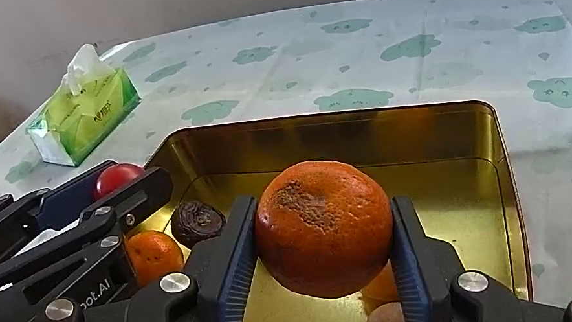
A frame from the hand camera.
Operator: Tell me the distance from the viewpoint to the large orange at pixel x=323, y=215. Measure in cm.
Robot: It's 10.1 cm away.
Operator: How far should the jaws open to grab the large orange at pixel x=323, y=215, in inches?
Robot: Just about 1.5 in.
